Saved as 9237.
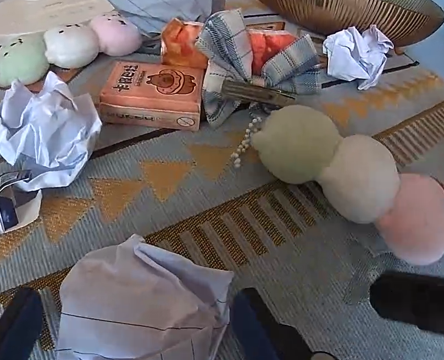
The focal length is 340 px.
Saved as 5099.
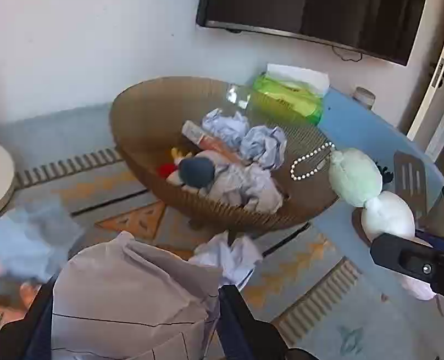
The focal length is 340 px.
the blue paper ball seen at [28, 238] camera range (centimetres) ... 18.9
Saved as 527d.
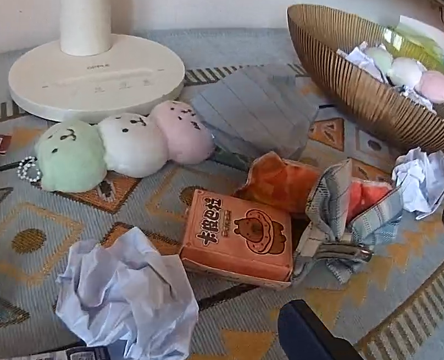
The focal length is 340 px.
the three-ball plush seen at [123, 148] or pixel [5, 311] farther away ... three-ball plush seen at [123, 148]
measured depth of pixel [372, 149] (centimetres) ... 30.1
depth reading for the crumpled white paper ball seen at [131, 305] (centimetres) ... 10.5
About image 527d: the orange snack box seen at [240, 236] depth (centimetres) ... 16.4
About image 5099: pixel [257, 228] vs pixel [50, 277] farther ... pixel [257, 228]
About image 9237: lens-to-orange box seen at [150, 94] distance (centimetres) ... 17.5
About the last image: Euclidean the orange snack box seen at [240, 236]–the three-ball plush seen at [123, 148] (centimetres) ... 8.1
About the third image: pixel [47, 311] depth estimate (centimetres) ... 13.0
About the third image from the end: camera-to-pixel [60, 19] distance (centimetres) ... 24.7
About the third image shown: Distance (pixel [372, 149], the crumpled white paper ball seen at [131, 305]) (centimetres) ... 27.2
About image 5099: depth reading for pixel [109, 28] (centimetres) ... 41.0
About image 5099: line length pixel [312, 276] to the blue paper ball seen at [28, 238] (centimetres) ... 26.8
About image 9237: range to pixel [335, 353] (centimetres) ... 11.8
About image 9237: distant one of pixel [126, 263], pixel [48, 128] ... pixel [48, 128]
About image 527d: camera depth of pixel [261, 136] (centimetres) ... 17.8
